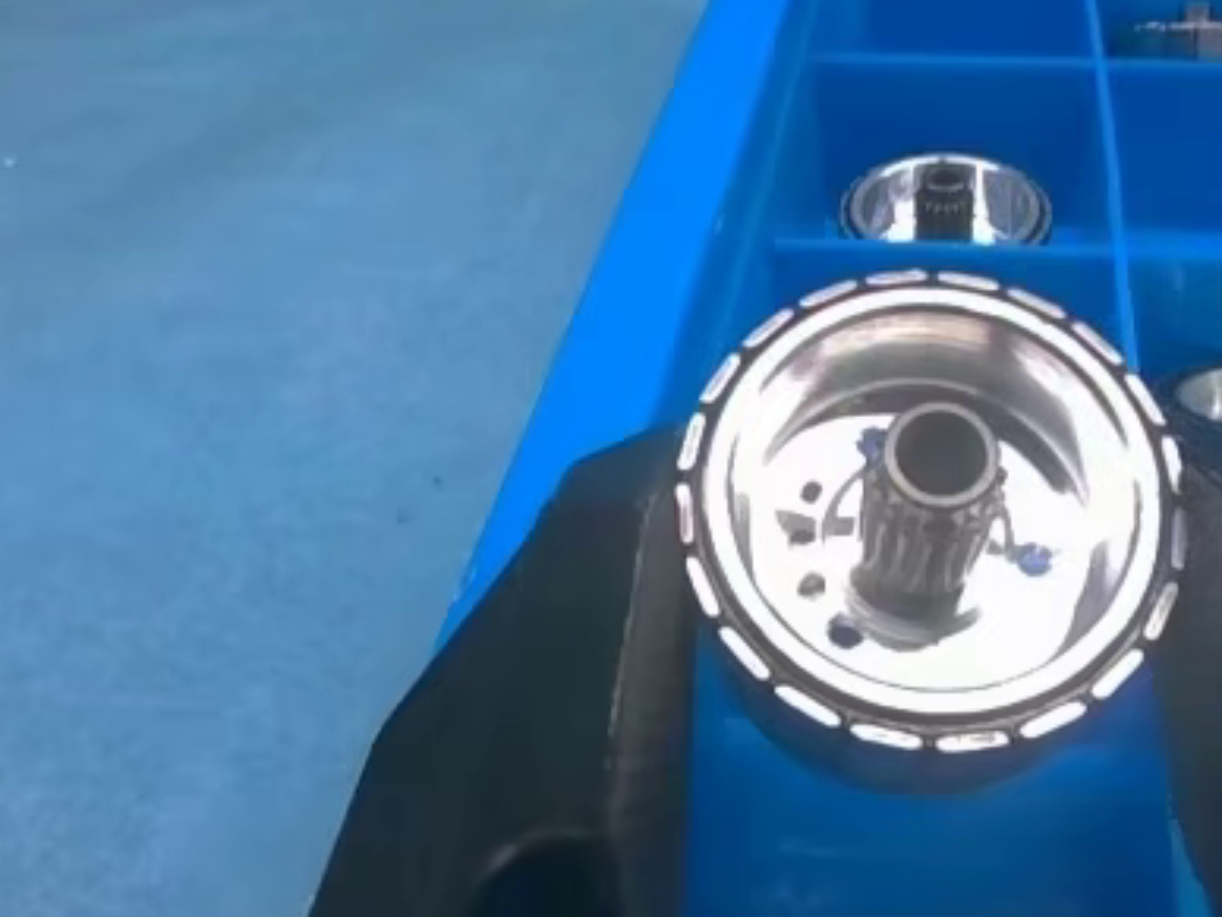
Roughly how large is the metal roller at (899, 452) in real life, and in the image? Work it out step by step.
Physical span ≈ 3.8 cm
Edge pixels: (814, 293), (1050, 735)
Span in pixels = sqrt((1050 - 814)^2 + (735 - 293)^2) = 501 px
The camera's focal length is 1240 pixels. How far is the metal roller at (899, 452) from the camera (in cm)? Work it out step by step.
Depth = focal length * physical span / span in pixels = 1240 * 3.8 / 501 = 9.4 cm
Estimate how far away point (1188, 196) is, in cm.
22.3
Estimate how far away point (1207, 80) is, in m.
0.218
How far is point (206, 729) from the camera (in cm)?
16.9
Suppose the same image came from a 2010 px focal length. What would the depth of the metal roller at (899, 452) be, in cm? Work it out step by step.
Depth = focal length * physical span / span in pixels = 2010 * 3.8 / 501 = 15.2 cm
